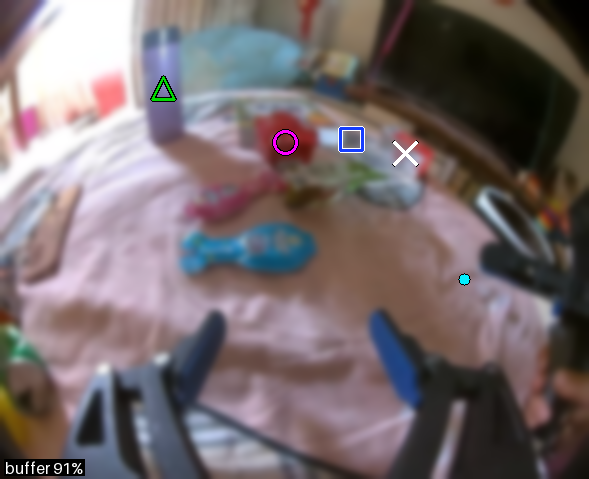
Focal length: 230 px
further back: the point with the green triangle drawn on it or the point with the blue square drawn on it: The point with the blue square drawn on it.
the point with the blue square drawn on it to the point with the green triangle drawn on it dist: 32.3 centimeters.
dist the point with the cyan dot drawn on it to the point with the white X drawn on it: 20.5 centimeters.
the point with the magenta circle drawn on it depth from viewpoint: 22.4 centimeters.
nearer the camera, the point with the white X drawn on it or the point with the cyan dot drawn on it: The point with the cyan dot drawn on it.
